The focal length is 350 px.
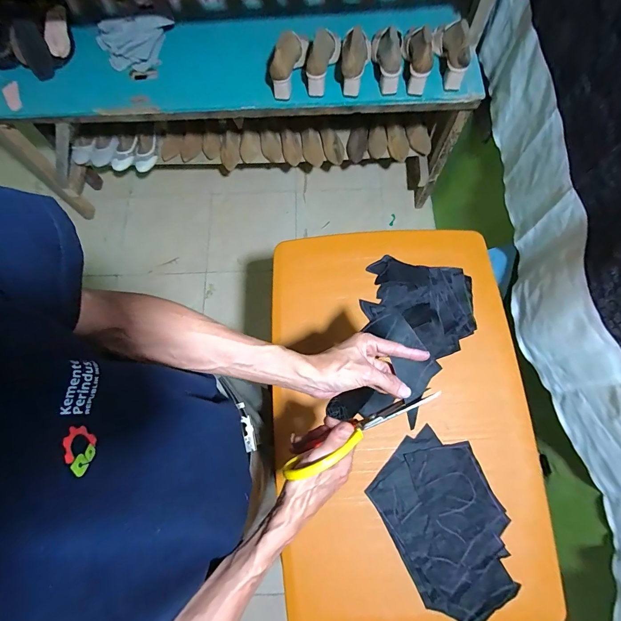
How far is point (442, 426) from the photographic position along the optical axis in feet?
2.189

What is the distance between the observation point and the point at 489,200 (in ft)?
4.018

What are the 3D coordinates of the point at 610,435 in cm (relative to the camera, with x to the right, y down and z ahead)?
(55.0, 23.0, 63.8)

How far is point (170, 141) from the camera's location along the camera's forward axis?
142.4 cm

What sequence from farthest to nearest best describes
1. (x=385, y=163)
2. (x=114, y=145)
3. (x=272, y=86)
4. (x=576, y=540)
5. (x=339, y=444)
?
(x=385, y=163) → (x=114, y=145) → (x=272, y=86) → (x=576, y=540) → (x=339, y=444)

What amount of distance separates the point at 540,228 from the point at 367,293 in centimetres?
43.2

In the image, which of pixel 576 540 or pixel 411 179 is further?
pixel 411 179

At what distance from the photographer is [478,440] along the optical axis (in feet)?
2.156

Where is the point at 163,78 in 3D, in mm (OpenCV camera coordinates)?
(-476, -751, 1125)

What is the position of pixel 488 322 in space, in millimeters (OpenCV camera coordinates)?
(371, 25, 723)

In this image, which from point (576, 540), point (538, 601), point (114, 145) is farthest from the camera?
point (114, 145)

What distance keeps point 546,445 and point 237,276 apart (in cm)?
125.5

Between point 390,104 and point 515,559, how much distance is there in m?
1.153

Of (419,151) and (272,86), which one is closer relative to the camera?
(272,86)

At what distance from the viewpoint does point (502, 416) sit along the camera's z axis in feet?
2.190

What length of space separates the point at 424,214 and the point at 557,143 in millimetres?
870

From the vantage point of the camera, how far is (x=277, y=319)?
0.691 metres

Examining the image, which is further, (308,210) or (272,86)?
(308,210)

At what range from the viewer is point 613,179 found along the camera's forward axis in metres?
0.587

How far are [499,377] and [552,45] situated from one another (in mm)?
735

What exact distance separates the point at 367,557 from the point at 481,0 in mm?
1431

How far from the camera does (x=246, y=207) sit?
1.638 m

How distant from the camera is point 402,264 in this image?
2.463 ft
